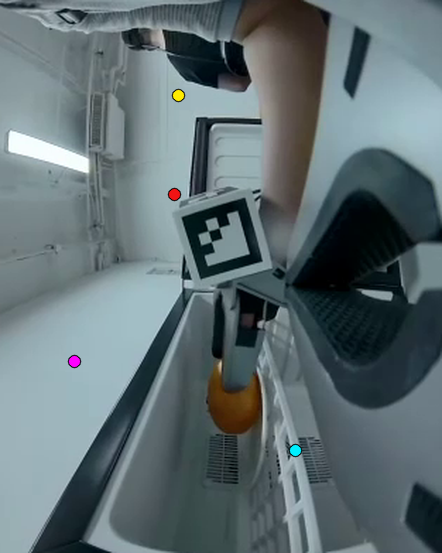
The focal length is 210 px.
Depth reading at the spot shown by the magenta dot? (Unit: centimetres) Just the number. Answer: 100
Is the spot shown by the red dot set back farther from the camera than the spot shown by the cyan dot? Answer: yes
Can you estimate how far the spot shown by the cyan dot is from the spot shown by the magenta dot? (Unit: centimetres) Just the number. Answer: 131
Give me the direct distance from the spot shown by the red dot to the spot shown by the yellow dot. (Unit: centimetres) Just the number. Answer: 165
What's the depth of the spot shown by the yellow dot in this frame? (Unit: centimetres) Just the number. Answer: 284
